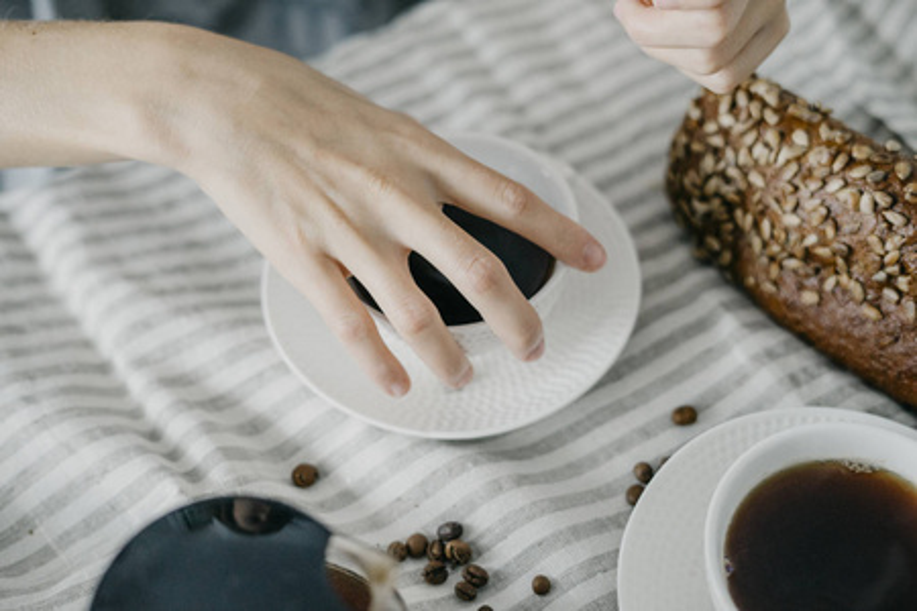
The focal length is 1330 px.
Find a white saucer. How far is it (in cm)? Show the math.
Location: (498, 373)
Endpoints: (310, 385), (636, 316)
Span in the image = √((636 - 310)² + (385 - 316)²) = 333 px
True span ≈ 13.8 cm
Depth = focal length × true span / span in the image = 1330 × 13.8 / 333 = 55.1 cm
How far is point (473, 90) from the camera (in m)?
0.698
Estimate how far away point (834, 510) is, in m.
0.462
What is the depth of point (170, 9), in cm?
72.2
